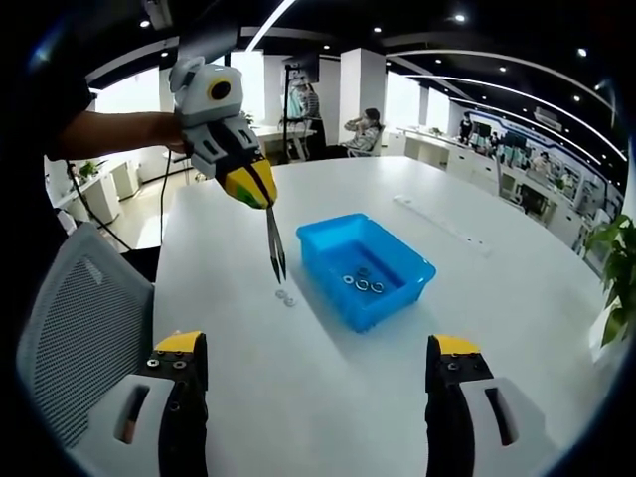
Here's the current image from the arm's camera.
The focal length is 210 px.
Of the surface at (250, 367) and the surface at (408, 79), the camera is closer to the surface at (250, 367).
Checking the surface at (457, 223) against the surface at (392, 298), the one with less depth is the surface at (392, 298).
The distance between the camera and the container at (384, 309) comes out to 204 millimetres.
